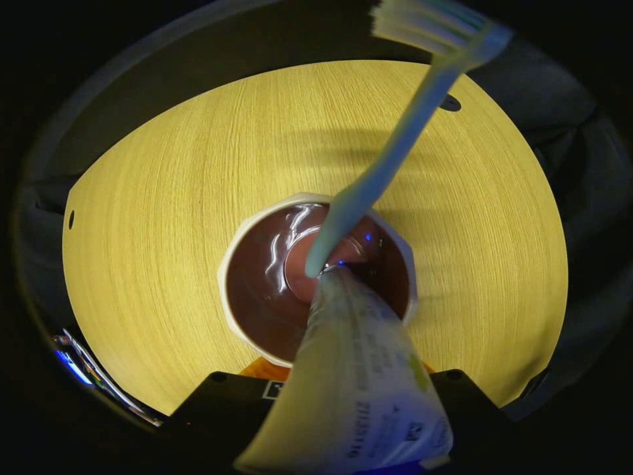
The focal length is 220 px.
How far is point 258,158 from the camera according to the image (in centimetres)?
20.2

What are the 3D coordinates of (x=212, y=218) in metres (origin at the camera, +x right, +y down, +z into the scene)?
(-0.106, -0.022, 0.195)

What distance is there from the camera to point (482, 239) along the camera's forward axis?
0.179m

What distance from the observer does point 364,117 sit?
0.202 m

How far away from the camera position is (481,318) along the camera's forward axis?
0.157 m

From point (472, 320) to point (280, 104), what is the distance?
35.5 centimetres

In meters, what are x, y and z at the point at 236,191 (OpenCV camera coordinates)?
(-0.081, -0.052, 0.198)

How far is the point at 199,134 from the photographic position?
0.212 m

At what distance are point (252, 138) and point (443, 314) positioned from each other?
290 mm

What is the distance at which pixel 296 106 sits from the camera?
208 millimetres

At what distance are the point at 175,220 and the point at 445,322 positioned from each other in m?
0.308

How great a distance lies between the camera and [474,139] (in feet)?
0.647

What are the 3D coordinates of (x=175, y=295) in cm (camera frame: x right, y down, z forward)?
(-15.3, 6.8, 18.1)

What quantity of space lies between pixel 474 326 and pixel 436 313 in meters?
0.056

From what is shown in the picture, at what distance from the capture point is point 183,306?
0.582ft

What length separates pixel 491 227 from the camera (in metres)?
0.180

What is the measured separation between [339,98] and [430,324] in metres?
0.302
